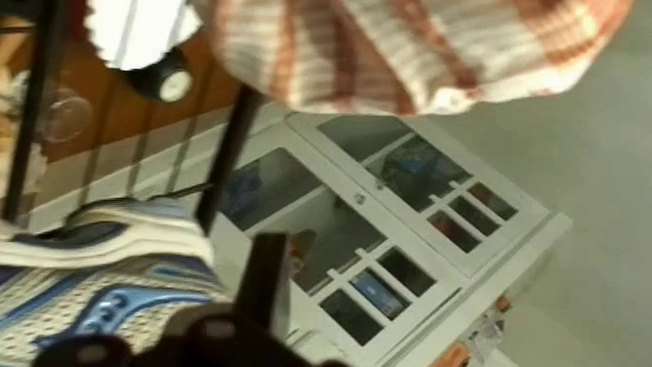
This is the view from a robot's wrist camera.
Q: Figure out the depth difference between the spot at pixel (x=270, y=124) and the closer spot at pixel (x=218, y=335)
A) 25 centimeters B) 123 centimeters C) 56 centimeters D) 270 centimeters
A: D
Q: Depth reading at the spot at pixel (x=557, y=322)?
A) 471 centimeters B) 172 centimeters C) 104 centimeters D) 284 centimeters
A: D
Q: Which is the more faraway one, the spot at pixel (x=614, y=154) or the spot at pixel (x=451, y=203)?
A) the spot at pixel (x=451, y=203) B) the spot at pixel (x=614, y=154)
A: A
Q: how far away is the spot at pixel (x=399, y=182) from the camera in this shot
A) 528 centimeters B) 1001 centimeters C) 278 centimeters
A: C
